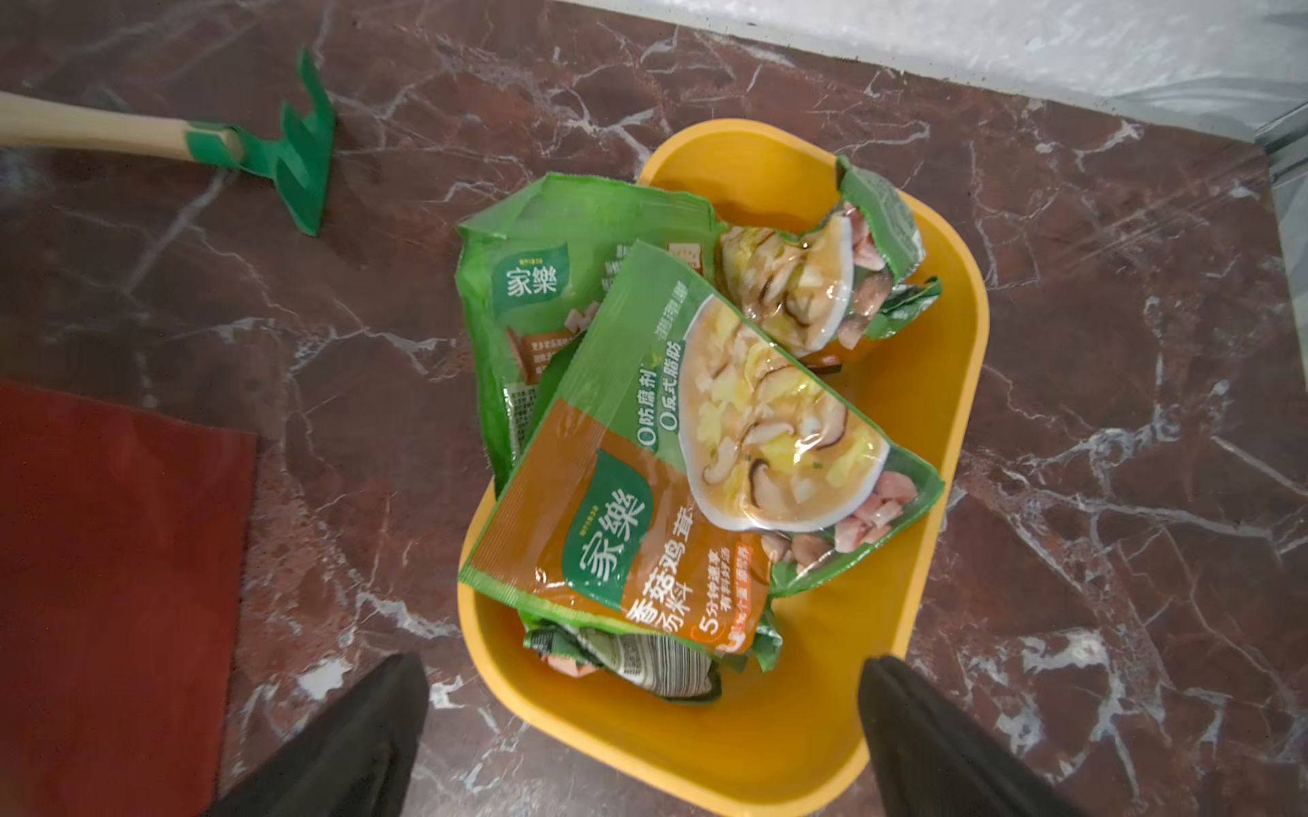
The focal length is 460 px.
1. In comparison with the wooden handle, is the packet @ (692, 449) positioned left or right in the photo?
Right.
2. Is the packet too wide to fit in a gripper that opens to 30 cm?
No.
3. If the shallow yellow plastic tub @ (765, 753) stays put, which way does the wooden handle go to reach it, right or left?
Right.
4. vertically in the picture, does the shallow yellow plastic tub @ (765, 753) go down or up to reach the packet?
Up.
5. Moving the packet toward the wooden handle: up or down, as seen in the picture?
Up.
